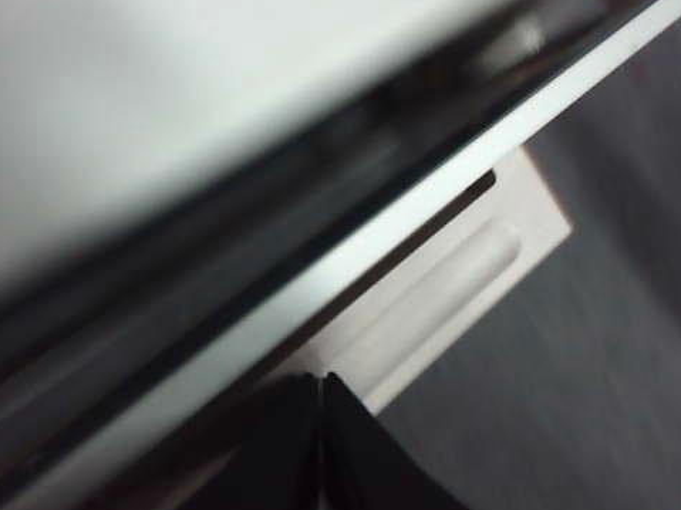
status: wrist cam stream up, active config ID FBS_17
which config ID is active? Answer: The active config ID is FBS_17.
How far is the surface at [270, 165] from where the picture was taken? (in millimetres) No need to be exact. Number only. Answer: 129
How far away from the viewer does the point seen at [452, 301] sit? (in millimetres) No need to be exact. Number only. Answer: 143
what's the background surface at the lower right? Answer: plain dark grey surface
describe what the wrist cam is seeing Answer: A close-up with a pale, shiny strip running diagonally across the view and dark areas alongside it. Beyond the strip is a pale flat piece with a rounded groove, next to a grey area. Black gripper tips poke in at the bottom.
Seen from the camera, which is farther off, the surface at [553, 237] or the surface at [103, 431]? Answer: surface at [553, 237]
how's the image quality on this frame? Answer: It's dim and soft, with much of the frame blurred.
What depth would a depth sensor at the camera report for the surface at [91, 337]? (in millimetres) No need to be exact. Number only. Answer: 117
